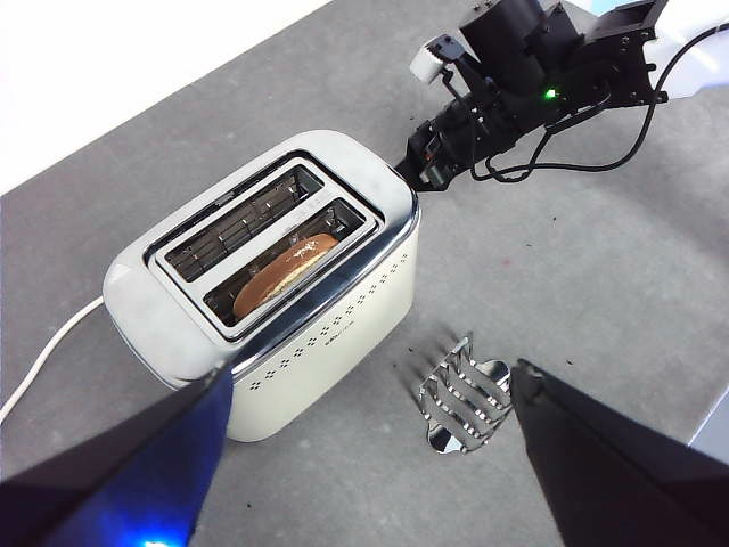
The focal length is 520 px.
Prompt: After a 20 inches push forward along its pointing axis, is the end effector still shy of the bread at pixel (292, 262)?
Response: No

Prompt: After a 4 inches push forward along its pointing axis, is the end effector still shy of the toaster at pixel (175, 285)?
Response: Yes

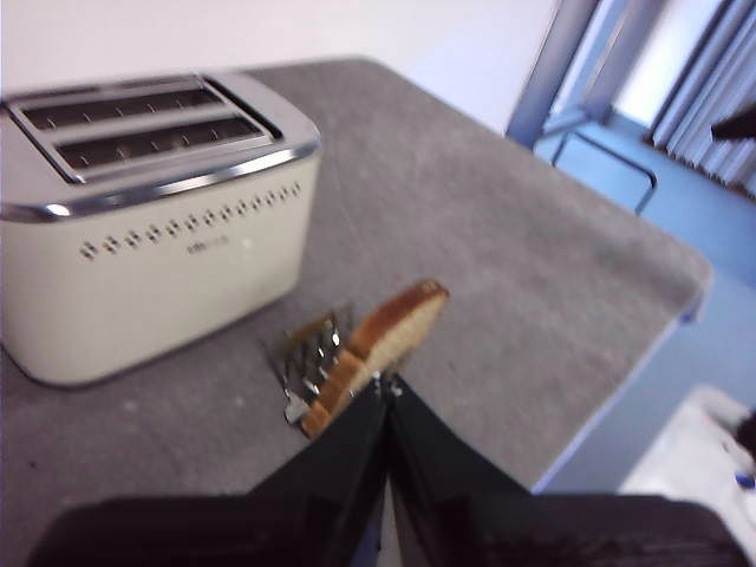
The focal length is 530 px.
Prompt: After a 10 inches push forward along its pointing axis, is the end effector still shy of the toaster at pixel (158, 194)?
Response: No

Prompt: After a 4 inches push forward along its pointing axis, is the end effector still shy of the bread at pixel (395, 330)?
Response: Yes

